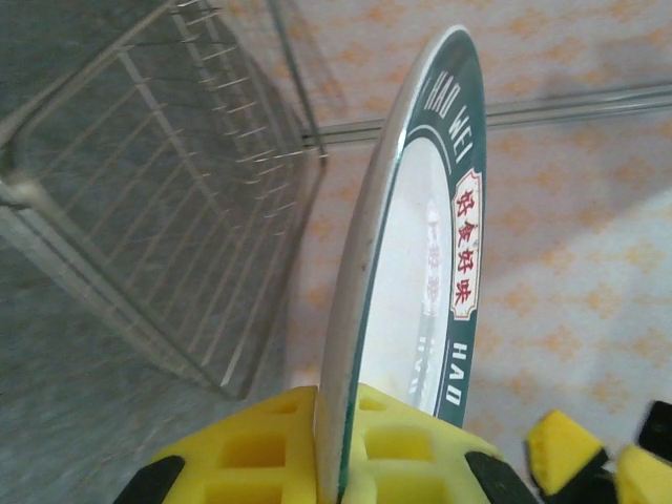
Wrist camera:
the dish rack at <158, 198> camera depth:
18.0 in
the dark-rimmed plate at <421, 242> vs the point at <666, 216> closest:
the dark-rimmed plate at <421, 242>
camera range to the point at <571, 453>:
12.1 in
proximity winner the point at <392, 361> vs the point at <181, 400>:
the point at <392, 361>
the point at <277, 191> or the point at <549, 489> nearer camera:
the point at <549, 489>
